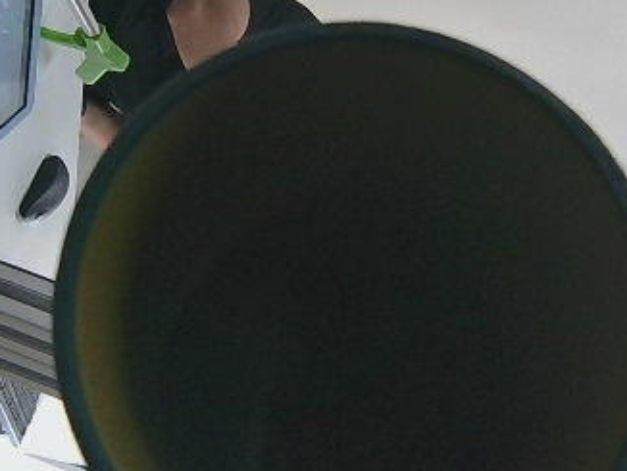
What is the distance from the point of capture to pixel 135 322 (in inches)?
6.30

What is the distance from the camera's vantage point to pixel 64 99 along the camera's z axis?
1255mm

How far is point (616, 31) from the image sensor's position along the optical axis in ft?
7.71

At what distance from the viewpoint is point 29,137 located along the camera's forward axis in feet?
3.88

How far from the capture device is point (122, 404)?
14.6cm

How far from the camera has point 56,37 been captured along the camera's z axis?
1.06 meters

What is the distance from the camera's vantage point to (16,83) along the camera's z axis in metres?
0.99

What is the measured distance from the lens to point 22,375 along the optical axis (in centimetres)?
48.9
